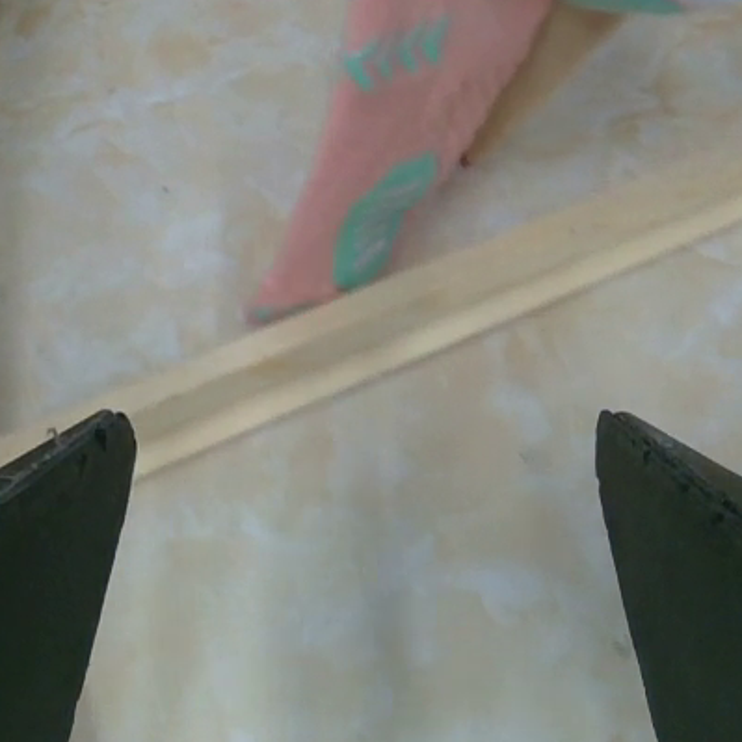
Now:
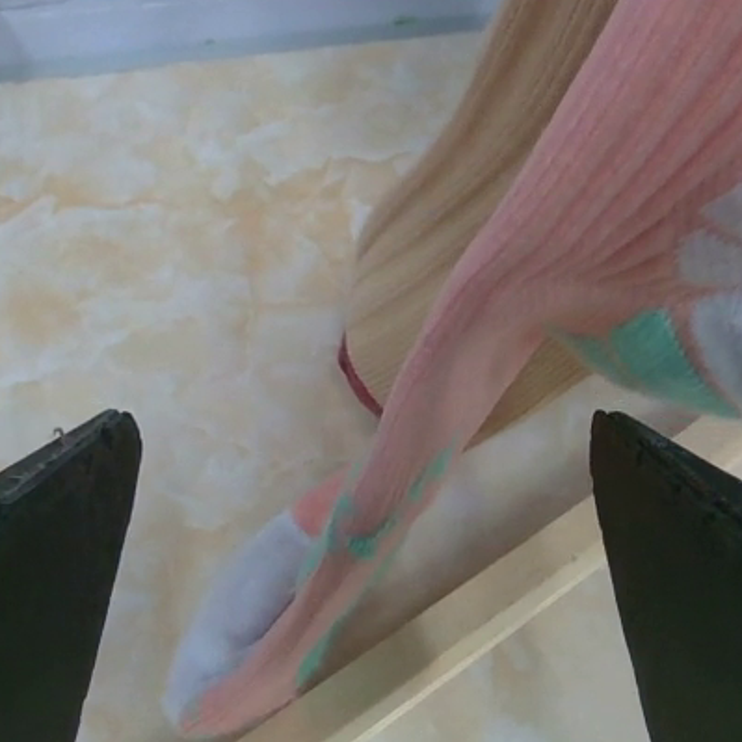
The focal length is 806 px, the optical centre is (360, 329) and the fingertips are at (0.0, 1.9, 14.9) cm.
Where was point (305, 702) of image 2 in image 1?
[351, 300]
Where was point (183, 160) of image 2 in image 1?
out of view
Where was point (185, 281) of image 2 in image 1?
[298, 36]
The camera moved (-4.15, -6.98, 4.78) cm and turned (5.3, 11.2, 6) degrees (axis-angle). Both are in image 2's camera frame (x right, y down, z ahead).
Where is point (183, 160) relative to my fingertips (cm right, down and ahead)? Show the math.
In image 1: out of view, so can't triangulate
Depth by eye ≈ 32.3 cm
Right of the camera = (x − centre x) × depth / focal length = (183 − 360) × 32.3 / 806 = -7.1 cm
Down from the camera = (y − centre y) × depth / focal length = (160 − 329) × 32.3 / 806 = -6.8 cm
Offset = (right, down, depth) − fingertips = (-7.1, -6.8, 32.3) − (0.0, 1.9, 14.9) = (-7.1, -8.7, 17.4) cm
Between the fingers? no
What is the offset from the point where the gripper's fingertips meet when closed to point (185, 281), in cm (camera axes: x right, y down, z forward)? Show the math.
In image 1: (298, 36)
Lens distortion: small
Without the rotation = (298, 36) rotated by (-5.3, -11.2, -6) degrees = (112, 125)
Disparity in y = 125 − 281 = -156 px
Pixels from centre = 125 − 329 = -204 px
Depth = (focal length × move down − pixels from centre × move ahead) / disparity = (806 × (-6.98) − (-204) × 4.78) / (-156) = (-5625.88 − (-975.12)) / (-156) = -4650.76 / (-156) = 29.8 cm
Right of the camera = (x − centre x) × depth / focal length = (185 − 360) × 29.8 / 806 = -6.5 cm
Down from the camera = (y − centre y) × depth / focal length = (281 − 329) × 29.8 / 806 = -1.8 cm
Offset = (right, down, depth) − fingertips = (-6.5, -1.8, 29.8) − (0.0, 1.9, 14.9) = (-6.5, -3.7, 14.9) cm
Between the fingers? no
